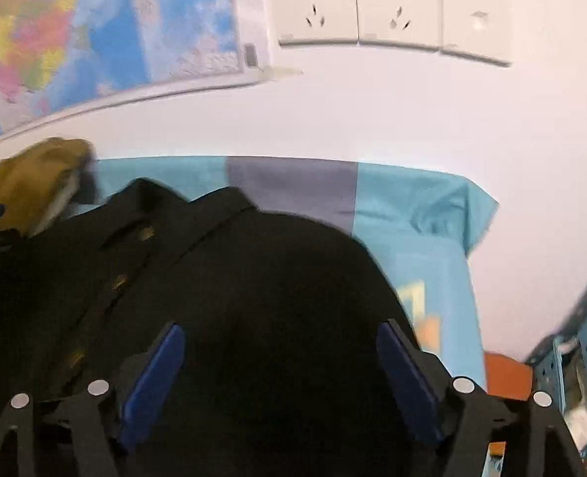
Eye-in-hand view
Q1. The surface at column 87, row 53 to the surface at column 273, row 76, how far? Round it.
A1. 29 centimetres

Q2. I want to know how far the surface at column 501, row 78 is from the camera. Round it.
A2. 24 centimetres

Q3. depth of the surface at column 273, row 76
Round it.
A3. 31 centimetres

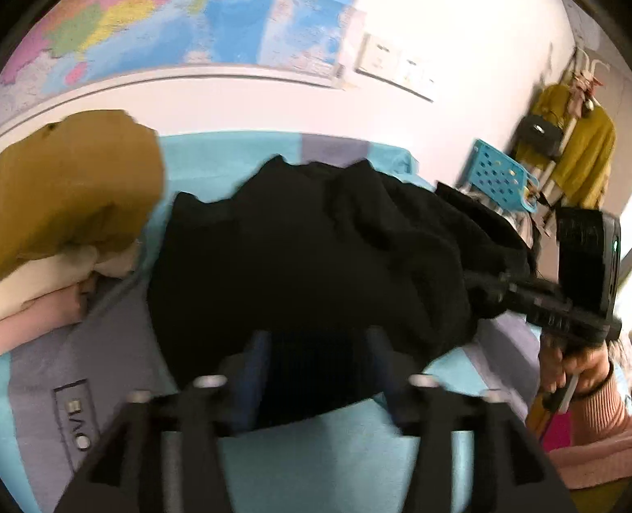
Q4. The surface at column 402, row 221 to the surface at column 478, row 382, how far? Round it.
A4. 18 centimetres

Q5. I want to know how far the surface at column 402, row 221 is from the camera. Round it.
A5. 23 centimetres

Q6. depth of the surface at column 323, row 95
Round it.
A6. 38 centimetres

